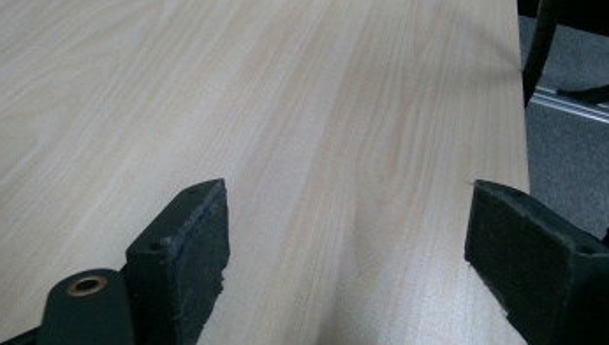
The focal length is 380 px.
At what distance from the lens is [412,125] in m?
0.204

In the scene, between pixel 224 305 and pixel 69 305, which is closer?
pixel 69 305

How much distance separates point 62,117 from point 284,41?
0.421ft

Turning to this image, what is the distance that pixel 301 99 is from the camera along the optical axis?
0.687 feet

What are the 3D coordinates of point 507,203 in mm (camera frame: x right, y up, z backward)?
(46, -7, -85)

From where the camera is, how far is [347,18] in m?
0.259

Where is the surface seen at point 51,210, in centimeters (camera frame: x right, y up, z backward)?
(-10.4, -1.6, -16.0)

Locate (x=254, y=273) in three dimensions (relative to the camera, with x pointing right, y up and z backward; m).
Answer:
(-0.020, -0.040, -0.150)

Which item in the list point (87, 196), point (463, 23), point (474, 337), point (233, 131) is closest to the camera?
point (474, 337)

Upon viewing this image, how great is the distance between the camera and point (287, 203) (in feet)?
0.557

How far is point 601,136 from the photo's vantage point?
1.237 meters

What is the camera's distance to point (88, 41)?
0.224 m

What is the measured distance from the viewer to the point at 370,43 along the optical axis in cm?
24.5

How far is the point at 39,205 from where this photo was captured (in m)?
0.161

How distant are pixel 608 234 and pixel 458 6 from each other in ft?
1.179

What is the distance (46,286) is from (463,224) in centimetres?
17.0

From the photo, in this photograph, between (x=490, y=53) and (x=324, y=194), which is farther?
(x=490, y=53)

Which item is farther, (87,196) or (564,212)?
(564,212)

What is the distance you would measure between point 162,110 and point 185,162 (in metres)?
0.037

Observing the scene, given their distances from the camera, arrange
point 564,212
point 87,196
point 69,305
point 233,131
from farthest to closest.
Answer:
point 564,212, point 233,131, point 87,196, point 69,305

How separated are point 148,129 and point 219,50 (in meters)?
0.070

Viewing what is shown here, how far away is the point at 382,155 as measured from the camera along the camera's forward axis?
0.190 metres

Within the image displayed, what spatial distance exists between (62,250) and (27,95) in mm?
95
